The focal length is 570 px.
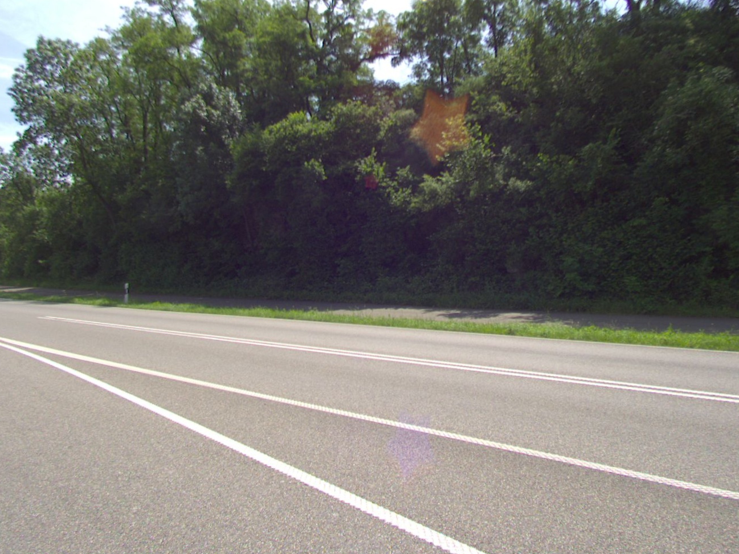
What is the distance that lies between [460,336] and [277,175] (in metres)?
18.0

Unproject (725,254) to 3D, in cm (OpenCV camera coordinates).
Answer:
(1085, -68, 1750)

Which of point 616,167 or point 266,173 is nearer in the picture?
point 616,167

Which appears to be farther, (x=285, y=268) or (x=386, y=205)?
(x=285, y=268)

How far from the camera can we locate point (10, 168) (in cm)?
6279

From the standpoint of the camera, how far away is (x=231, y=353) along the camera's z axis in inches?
403

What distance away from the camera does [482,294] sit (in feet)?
71.0

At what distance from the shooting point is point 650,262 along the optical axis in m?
18.2

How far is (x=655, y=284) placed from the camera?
17.9m

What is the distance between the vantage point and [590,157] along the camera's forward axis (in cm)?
1858

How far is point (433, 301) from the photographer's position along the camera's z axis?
73.0 feet

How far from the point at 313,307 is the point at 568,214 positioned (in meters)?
11.0

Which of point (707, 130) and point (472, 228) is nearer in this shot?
point (707, 130)

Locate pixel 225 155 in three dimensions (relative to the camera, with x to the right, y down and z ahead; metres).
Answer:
(-7.91, -6.48, 30.83)

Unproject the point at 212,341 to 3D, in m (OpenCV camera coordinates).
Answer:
(-3.35, 1.34, 12.10)

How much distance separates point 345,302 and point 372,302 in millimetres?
1627

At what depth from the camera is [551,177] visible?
1927 cm

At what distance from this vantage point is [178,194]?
36640mm

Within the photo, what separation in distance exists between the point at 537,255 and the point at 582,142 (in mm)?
4962

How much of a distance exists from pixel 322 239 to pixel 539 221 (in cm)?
1016

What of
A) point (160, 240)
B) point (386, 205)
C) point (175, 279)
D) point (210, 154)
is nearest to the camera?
point (386, 205)

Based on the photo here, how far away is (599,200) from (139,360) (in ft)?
59.5

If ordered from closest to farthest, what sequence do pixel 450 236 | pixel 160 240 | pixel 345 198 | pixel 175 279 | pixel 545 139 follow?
pixel 545 139
pixel 450 236
pixel 345 198
pixel 175 279
pixel 160 240
